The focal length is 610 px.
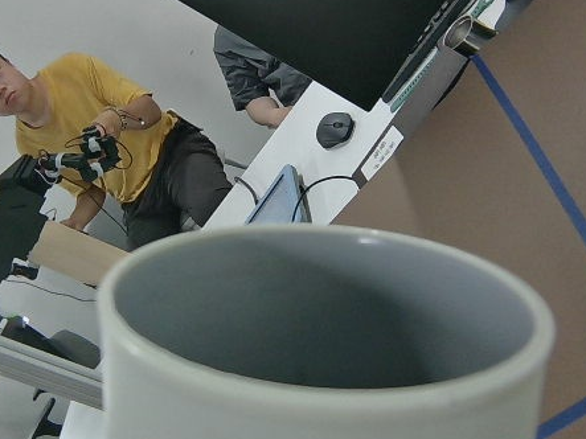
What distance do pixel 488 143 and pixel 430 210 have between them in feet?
0.295

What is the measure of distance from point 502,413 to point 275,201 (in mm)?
1162

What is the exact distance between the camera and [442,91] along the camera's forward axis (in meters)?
0.802

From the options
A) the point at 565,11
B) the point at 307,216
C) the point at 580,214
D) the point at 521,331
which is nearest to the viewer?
the point at 521,331

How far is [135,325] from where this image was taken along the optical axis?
0.416ft

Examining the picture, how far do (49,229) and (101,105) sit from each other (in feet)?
1.732

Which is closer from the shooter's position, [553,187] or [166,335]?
[166,335]

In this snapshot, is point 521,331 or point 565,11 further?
point 565,11

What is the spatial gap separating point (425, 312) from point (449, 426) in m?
0.059

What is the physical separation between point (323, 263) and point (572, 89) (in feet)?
1.569

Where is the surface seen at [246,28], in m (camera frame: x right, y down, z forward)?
(-0.054, -0.225, 0.706)

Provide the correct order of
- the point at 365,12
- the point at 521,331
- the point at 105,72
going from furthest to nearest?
the point at 105,72 > the point at 365,12 > the point at 521,331

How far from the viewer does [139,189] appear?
6.789ft

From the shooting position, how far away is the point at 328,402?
0.266ft

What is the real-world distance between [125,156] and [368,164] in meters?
1.328

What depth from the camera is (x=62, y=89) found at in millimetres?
1981

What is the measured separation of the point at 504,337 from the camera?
124 mm

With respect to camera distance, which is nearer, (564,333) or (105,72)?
(564,333)

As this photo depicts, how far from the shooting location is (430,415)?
0.084 meters

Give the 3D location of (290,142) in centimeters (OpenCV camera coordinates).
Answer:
(-0.6, -18.1, 142.6)

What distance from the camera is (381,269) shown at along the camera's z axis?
0.148m

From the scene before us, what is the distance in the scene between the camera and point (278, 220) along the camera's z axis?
1.195 metres

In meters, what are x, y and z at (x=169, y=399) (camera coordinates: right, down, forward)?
(-0.018, 0.026, 0.088)
